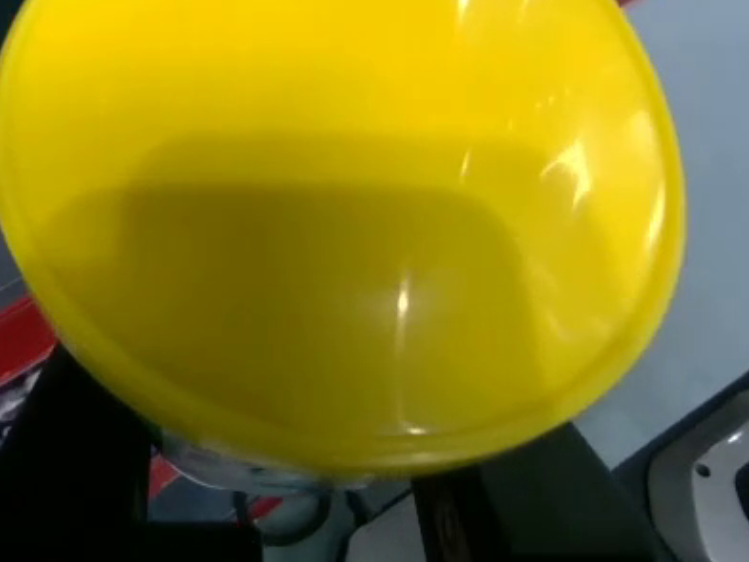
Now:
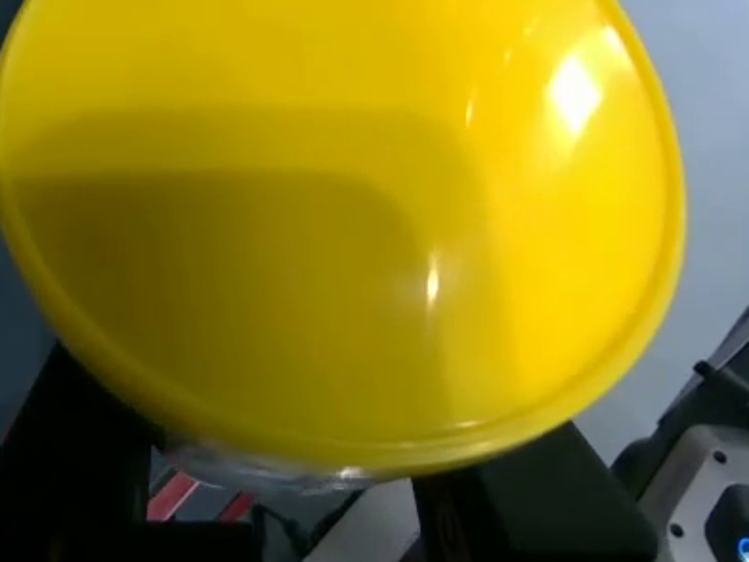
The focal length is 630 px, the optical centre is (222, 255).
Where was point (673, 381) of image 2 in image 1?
[747, 354]
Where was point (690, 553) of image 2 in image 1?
[713, 493]
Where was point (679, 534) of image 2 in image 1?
[705, 474]
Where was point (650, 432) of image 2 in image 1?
[709, 398]
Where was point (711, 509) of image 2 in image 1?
out of view
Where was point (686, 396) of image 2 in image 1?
out of view
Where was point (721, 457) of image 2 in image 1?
out of view
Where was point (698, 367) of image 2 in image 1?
out of view
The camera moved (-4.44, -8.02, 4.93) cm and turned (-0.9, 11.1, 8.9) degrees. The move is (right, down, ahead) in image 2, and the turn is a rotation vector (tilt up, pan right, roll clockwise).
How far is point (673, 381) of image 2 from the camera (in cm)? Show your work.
In image 1: (747, 354)
Lens distortion: small
Corrected for the turn = (747, 354) rotated by (0.9, -11.1, -8.9) degrees = (574, 269)
Disparity in y = 269 - 381 = -112 px
Pixels from centre = 269 - 255 = 14 px
Depth = (focal length * move down - pixels from centre * move ahead) / disparity = (630 * (-8.02) - 14 * 4.93) / (-112) = (-5052.6 - 69.02) / (-112) = -5121.62 / (-112) = 45.7 cm
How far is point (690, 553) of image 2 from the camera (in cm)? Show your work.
In image 1: (713, 493)
Lens distortion: small
Corrected for the turn = (713, 493) rotated by (0.9, -11.1, -8.9) degrees = (564, 394)
Disparity in y = 394 - 553 = -159 px
Pixels from centre = 394 - 255 = 139 px
Depth = (focal length * move down - pixels from centre * move ahead) / disparity = (630 * (-8.02) - 139 * 4.93) / (-159) = (-5052.6 - 685.27) / (-159) = -5737.87 / (-159) = 36.1 cm
